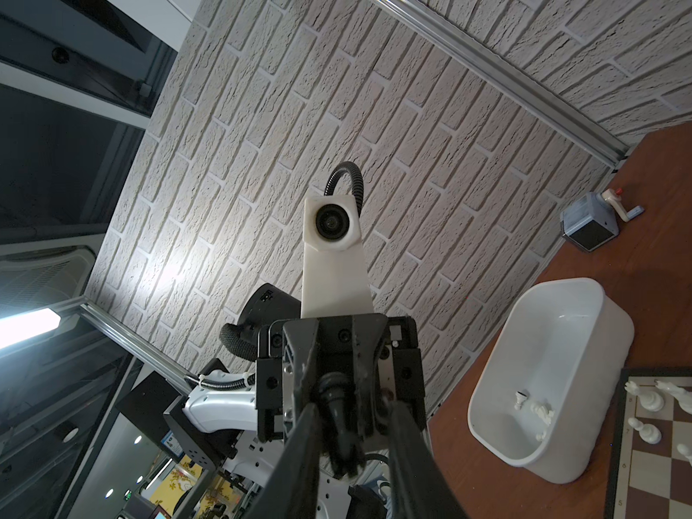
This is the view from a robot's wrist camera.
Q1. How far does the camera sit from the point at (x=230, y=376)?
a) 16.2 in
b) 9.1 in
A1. a) 16.2 in

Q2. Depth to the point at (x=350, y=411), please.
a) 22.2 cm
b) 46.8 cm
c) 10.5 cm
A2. c) 10.5 cm

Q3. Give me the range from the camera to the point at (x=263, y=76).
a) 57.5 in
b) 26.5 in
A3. b) 26.5 in

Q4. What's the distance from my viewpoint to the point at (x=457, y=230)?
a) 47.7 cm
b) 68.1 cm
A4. b) 68.1 cm

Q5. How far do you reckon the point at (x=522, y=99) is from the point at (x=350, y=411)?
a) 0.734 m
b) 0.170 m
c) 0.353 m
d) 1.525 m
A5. a) 0.734 m

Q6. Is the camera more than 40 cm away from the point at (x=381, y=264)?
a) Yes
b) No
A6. a) Yes

